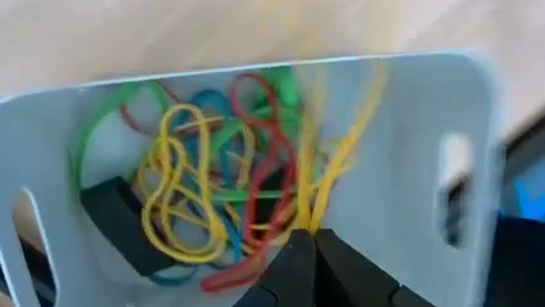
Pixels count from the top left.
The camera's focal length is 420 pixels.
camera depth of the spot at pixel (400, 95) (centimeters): 23.7
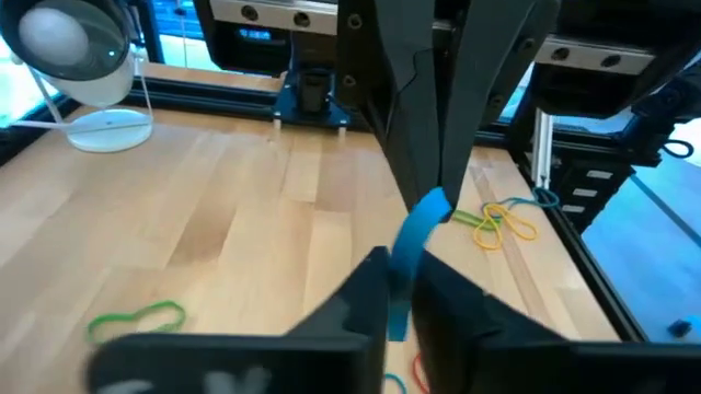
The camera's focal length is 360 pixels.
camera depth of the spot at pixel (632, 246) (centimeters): 176.2
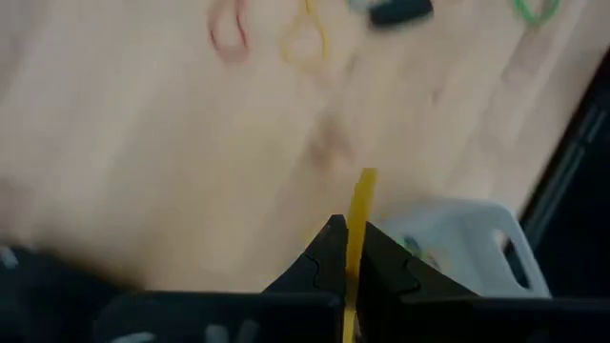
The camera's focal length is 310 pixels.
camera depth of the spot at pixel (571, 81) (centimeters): 31.5
